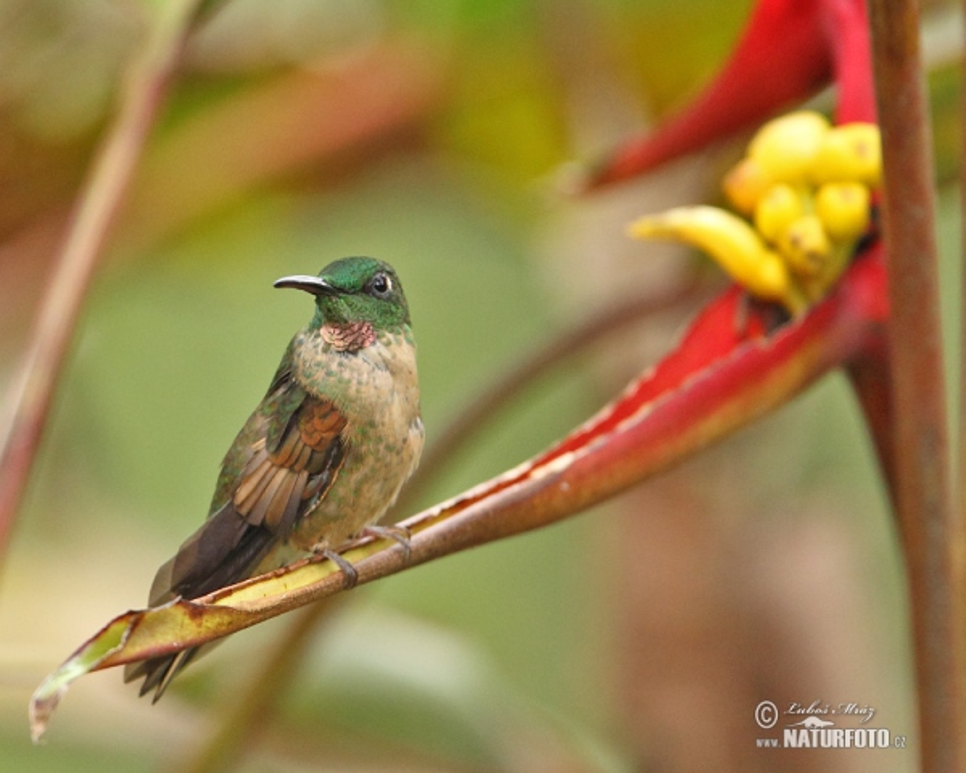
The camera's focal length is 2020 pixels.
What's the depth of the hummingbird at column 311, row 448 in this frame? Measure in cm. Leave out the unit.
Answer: 35.3
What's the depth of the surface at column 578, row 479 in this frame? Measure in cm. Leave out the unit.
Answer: 39.4
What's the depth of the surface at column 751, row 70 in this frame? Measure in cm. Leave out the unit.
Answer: 52.1
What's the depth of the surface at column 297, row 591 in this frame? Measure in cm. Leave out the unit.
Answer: 33.2
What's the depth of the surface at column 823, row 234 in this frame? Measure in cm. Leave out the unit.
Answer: 47.5
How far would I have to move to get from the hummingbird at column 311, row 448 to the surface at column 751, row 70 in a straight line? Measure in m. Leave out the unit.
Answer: 0.215
